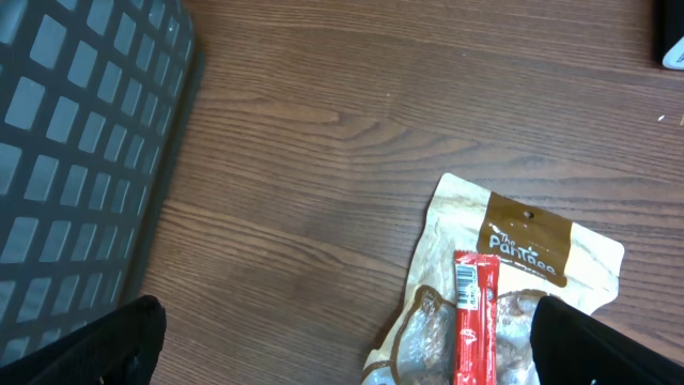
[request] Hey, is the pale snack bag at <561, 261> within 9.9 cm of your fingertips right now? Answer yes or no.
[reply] No.
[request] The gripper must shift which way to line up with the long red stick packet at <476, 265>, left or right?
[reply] Right.
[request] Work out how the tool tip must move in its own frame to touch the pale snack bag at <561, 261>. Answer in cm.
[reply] 17.1 cm right, 9.3 cm down, 14.7 cm forward.
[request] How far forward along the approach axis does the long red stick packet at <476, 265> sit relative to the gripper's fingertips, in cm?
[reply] 14.2 cm.
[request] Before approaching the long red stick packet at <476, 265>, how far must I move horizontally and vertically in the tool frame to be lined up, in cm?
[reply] 10.2 cm right, 9.3 cm down.
